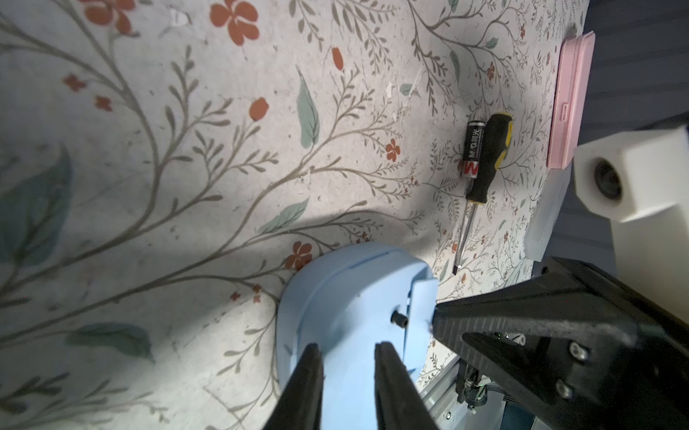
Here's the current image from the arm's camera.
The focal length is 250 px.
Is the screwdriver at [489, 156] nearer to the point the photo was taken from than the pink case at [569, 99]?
yes
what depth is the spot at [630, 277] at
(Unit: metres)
~0.123 metres
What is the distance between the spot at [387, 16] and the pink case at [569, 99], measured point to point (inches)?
~17.2 inches
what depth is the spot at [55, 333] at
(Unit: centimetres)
~7.1 centimetres
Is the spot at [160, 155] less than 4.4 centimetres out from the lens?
no
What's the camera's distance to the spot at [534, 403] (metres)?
~0.120 metres
